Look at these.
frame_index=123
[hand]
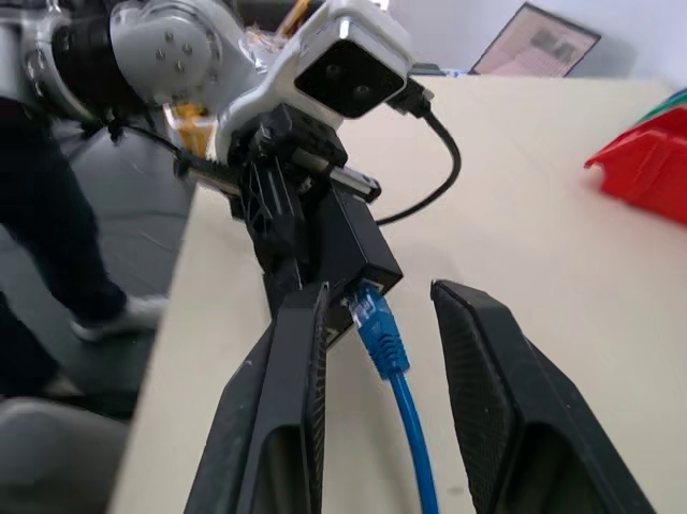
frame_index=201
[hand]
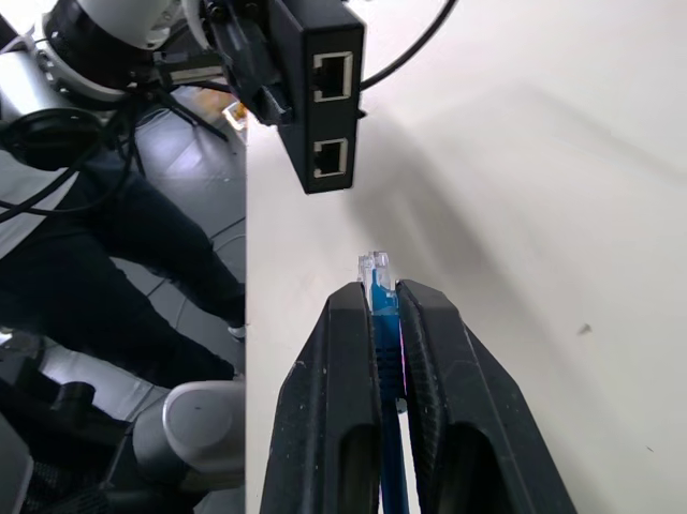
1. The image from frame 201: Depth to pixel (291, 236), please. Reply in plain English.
Pixel (291, 236) sits about 28.5 centimetres away.
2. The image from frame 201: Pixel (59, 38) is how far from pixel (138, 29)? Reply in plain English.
It comes to 4.9 centimetres.
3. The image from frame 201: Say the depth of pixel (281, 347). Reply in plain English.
Depth: 23.1 centimetres.
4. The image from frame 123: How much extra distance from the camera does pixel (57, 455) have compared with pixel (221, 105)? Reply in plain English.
My estimate is 7.8 centimetres.
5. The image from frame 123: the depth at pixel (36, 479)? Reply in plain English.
I'd say 30.5 centimetres.
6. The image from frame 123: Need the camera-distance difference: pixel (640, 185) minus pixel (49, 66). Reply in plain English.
18.9 centimetres farther.
